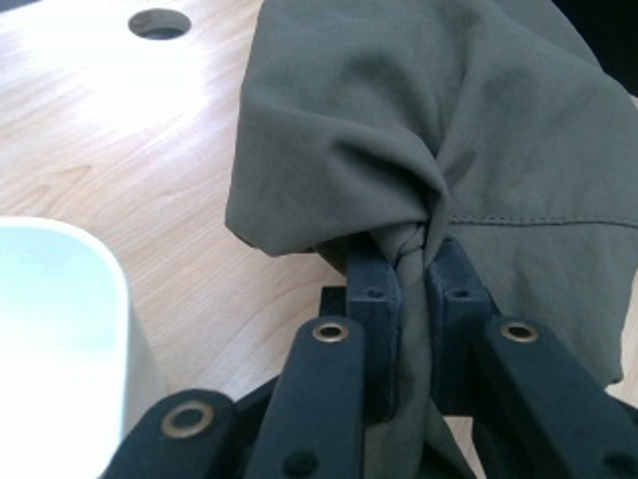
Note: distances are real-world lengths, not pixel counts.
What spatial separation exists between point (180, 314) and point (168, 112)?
6.23 inches

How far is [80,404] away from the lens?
0.655 feet

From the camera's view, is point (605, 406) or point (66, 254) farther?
point (66, 254)

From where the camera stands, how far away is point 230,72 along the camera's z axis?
0.348 metres

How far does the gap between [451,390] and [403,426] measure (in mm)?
11

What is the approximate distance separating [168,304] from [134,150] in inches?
4.60

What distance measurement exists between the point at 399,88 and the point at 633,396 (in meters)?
0.221

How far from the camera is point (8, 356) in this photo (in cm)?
21.0

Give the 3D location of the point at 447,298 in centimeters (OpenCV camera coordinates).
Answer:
(2.4, 1.1, 7.8)

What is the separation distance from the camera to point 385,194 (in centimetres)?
9.4

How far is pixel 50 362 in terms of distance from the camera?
0.210m

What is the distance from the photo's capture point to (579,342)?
0.098 m

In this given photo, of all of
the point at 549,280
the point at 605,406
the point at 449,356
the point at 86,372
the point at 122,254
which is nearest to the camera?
the point at 605,406

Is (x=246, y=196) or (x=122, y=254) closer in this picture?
(x=246, y=196)

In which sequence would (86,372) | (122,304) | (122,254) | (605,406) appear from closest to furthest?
(605,406) < (122,304) < (86,372) < (122,254)

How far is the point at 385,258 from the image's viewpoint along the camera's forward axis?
0.096m

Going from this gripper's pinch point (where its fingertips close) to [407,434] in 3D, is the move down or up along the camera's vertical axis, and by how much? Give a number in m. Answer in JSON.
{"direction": "down", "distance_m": 0.029}

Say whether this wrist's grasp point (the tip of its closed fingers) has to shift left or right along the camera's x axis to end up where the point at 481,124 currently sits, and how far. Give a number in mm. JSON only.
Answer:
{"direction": "right", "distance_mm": 27}

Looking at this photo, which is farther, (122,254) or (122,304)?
(122,254)

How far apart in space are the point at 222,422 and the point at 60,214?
9.54 inches

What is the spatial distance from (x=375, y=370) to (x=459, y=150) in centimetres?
6.5

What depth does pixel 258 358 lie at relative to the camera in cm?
21.7

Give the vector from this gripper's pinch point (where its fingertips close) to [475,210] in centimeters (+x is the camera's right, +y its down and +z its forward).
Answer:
(2.4, -1.5, 0.5)

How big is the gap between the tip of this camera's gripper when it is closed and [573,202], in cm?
5.4

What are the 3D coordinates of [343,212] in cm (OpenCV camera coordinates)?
(0.6, -0.6, 9.4)

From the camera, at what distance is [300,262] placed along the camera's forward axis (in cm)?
25.1

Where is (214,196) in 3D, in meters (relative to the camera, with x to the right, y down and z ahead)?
(-0.064, -0.027, 0.274)
